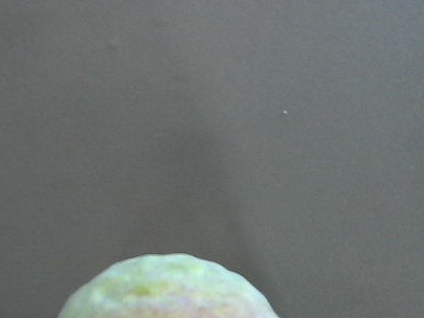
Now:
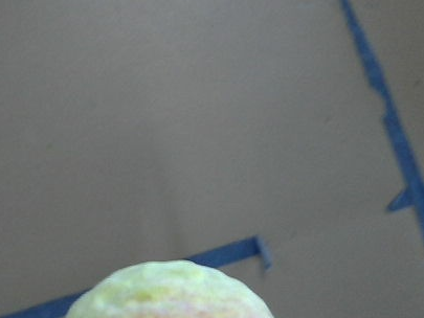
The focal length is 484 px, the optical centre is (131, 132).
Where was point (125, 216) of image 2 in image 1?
out of view
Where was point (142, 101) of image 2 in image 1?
out of view
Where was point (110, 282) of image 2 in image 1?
moved
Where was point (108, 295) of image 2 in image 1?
moved
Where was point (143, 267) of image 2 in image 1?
moved
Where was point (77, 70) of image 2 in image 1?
out of view
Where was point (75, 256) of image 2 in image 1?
out of view
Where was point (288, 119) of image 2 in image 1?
out of view
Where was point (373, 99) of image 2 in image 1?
out of view
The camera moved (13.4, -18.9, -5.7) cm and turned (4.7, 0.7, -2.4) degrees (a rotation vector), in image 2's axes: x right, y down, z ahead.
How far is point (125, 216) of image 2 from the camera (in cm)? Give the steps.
In image 1: out of view, so can't triangulate
Depth by eye ~ 26.3 cm
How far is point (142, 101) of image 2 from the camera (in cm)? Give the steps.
In image 1: out of view, so can't triangulate
Depth by eye ~ 27.1 cm
